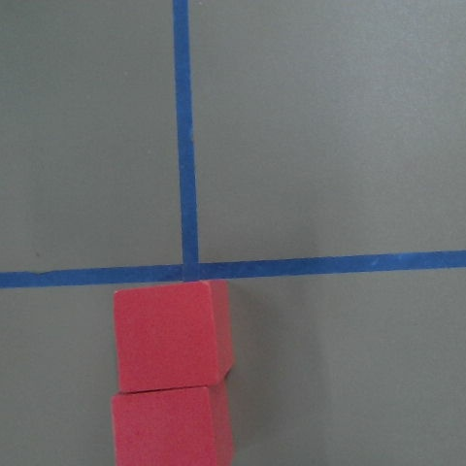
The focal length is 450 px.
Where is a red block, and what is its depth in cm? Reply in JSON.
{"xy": [171, 327], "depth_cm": 22.2}
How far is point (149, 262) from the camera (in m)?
0.275
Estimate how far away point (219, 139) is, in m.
0.279
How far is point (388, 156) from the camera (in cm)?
26.9
